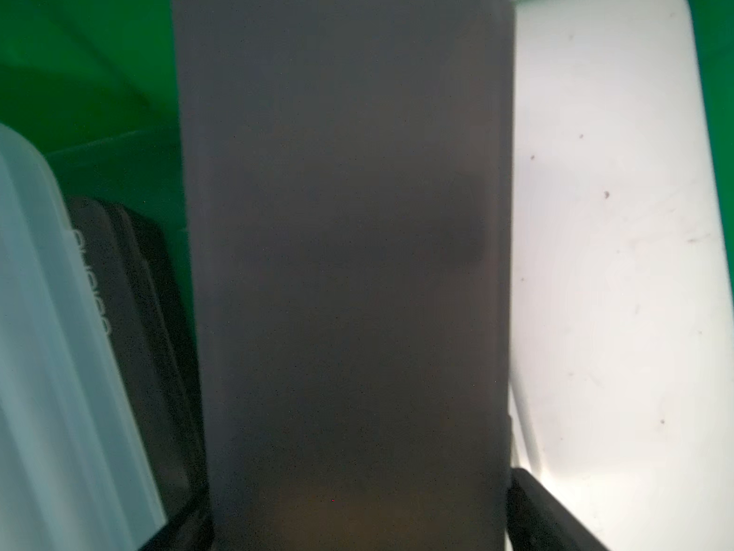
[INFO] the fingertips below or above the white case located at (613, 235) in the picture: below
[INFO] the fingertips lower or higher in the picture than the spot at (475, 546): higher
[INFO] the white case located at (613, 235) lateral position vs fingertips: right 8 centimetres
